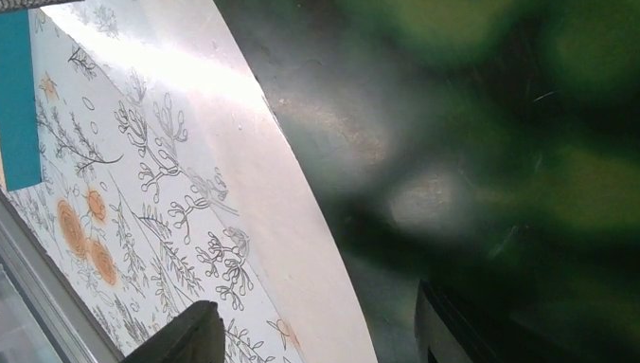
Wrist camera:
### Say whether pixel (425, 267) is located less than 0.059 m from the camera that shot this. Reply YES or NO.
NO

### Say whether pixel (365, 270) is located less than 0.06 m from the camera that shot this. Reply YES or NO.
NO

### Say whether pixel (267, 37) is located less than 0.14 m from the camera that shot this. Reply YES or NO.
YES

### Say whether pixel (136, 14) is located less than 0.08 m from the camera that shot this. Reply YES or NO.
NO

